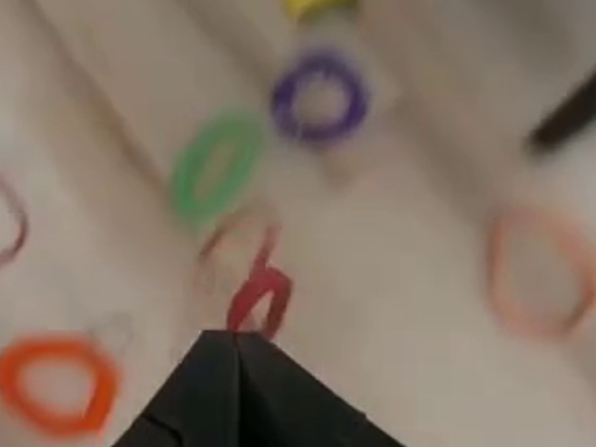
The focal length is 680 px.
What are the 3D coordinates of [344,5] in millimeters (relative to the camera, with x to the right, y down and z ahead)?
(24, -121, 390)

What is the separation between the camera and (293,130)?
360mm

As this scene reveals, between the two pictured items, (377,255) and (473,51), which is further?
(473,51)

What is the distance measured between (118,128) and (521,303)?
0.219m

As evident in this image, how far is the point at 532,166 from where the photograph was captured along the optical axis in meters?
0.377

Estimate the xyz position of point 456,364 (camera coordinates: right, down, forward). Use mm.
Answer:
(73, 67, 337)

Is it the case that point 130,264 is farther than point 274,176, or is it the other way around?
point 274,176

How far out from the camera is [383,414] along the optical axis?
323 mm

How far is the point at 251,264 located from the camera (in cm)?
33.5

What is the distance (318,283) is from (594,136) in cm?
16.9

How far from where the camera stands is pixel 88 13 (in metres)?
0.363

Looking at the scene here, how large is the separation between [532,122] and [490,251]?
0.078m

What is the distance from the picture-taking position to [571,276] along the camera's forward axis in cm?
36.0

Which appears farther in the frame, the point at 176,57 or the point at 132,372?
the point at 176,57

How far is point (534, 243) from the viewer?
363mm

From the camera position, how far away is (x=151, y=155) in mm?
343

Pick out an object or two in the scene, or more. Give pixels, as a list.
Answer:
- red band [254,293]

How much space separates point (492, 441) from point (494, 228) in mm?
104
